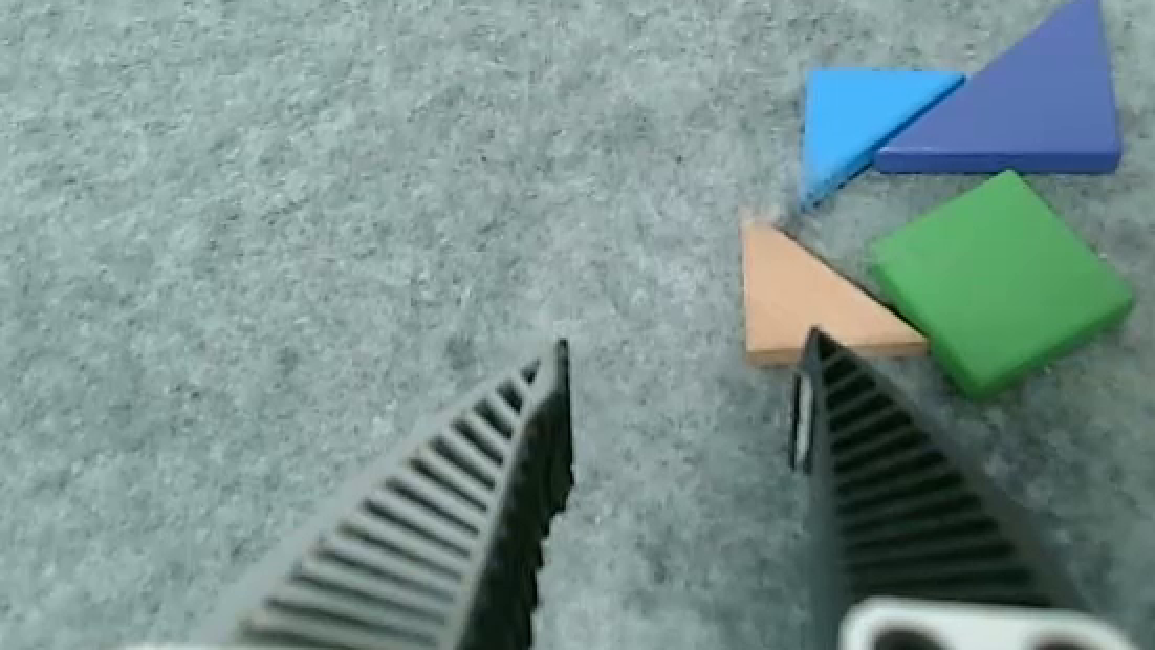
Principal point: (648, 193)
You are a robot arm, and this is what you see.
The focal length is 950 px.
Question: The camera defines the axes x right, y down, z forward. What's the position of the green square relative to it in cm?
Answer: (6.0, 1.4, 17.1)

